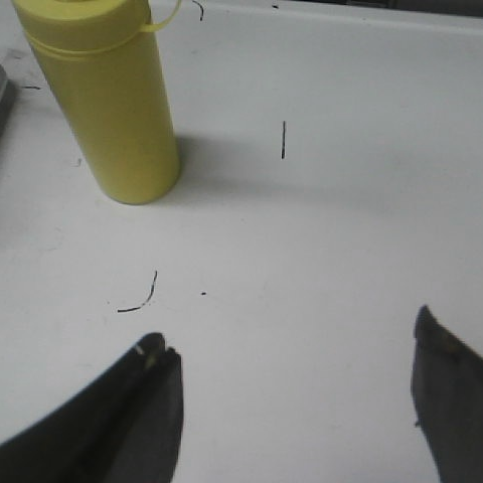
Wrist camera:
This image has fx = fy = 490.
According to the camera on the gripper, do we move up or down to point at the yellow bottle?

Up, in its own frame.

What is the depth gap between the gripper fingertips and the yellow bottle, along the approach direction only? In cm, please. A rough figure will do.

Roughly 15 cm.

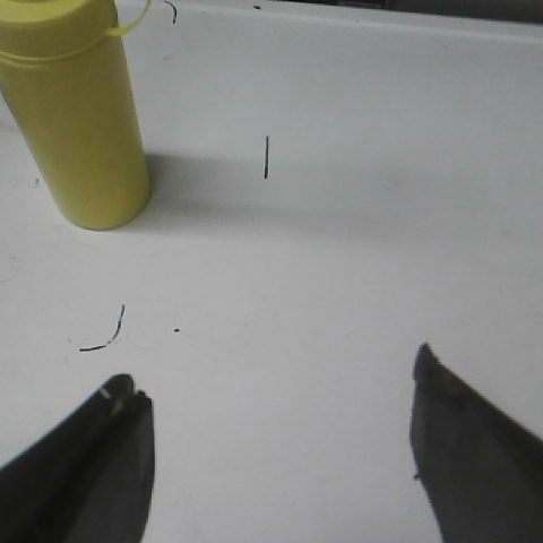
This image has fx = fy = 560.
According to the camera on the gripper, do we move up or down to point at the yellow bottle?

Up, in its own frame.

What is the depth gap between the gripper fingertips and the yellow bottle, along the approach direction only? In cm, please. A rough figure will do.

Roughly 15 cm.

